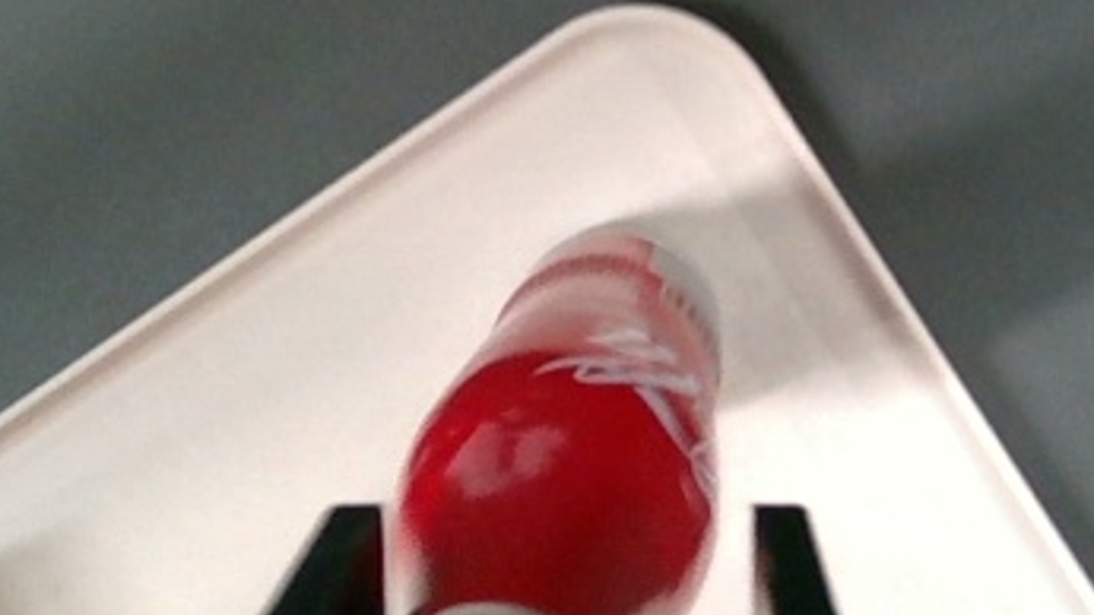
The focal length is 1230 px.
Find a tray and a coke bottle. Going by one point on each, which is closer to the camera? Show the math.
Tray: pixel (125, 511), depth ≈ 32.4 cm
Coke bottle: pixel (556, 502), depth ≈ 15.5 cm
Comparison: 15.5 < 32.4
Answer: coke bottle
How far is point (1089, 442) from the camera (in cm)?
28.7
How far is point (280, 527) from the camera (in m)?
0.318
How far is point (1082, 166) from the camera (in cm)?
28.0
